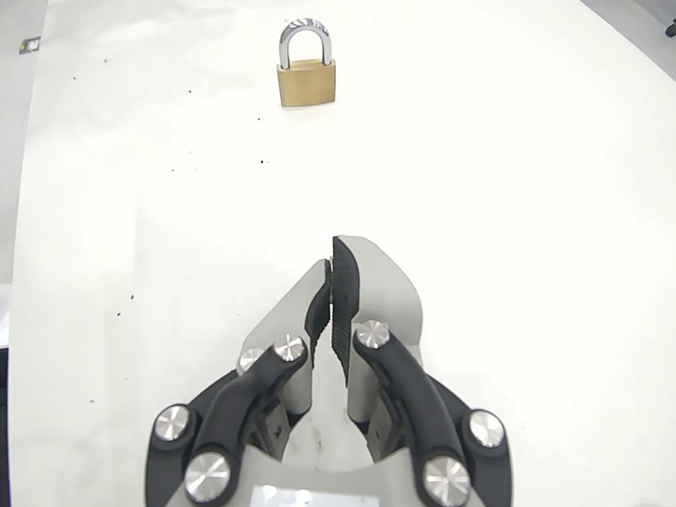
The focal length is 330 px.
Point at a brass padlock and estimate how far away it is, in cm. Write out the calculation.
Location: (303, 81)
Endpoints: (279, 62), (334, 62)
Apparent size = 334 − 279 = 55 px
Real size ≈ 4.1 cm
Depth = focal length × real size ÷ apparent size = 330 × 4.1 ÷ 55 = 24.6 cm
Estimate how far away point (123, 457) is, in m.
0.149
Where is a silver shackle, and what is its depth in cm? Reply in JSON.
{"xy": [303, 24], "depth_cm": 21.5}
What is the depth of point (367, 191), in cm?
22.0
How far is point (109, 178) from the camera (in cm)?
23.0
